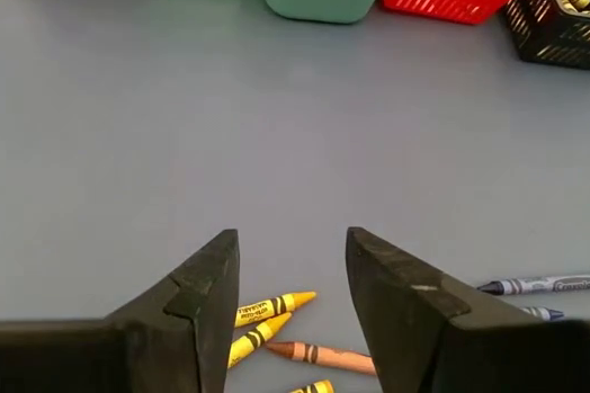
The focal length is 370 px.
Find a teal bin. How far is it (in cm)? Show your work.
Position in the image: (331, 5)
Edges: (269, 5), (371, 5)
Span in the image = 371 - 269 = 102 px
Physical span ≈ 7.9 cm
Depth = focal length × physical span / span in the image = 370 × 7.9 / 102 = 28.7 cm
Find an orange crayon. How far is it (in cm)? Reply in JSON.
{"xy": [298, 351], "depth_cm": 17.6}
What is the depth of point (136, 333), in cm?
3.9
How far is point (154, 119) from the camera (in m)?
0.238
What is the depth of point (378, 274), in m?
0.082
